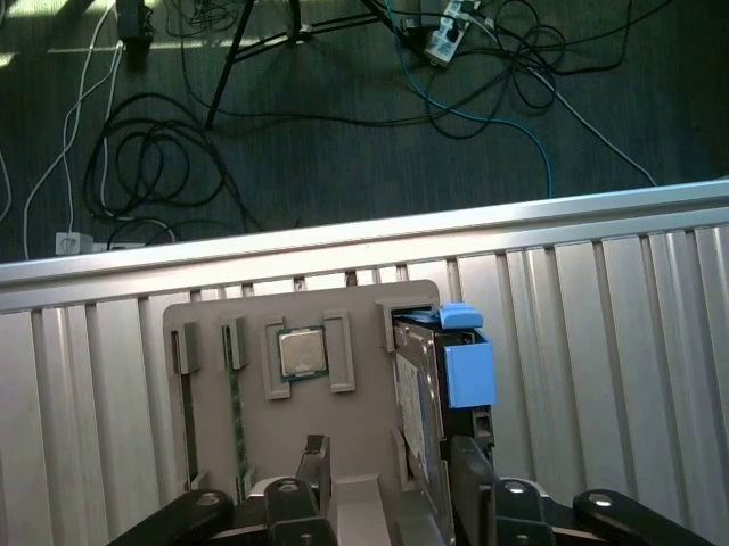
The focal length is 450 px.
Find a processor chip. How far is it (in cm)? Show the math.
Position in the image: (302, 349)
Edges: (300, 329), (304, 377)
Apparent size = sqrt((304 - 300)**2 + (377 - 329)**2) = 48 px
Physical size ~ 3.6 cm
Depth = focal length * physical size / apparent size = 450 * 3.6 / 48 = 33.8 cm
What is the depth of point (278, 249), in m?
0.348
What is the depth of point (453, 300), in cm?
35.4
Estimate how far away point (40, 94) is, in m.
1.185
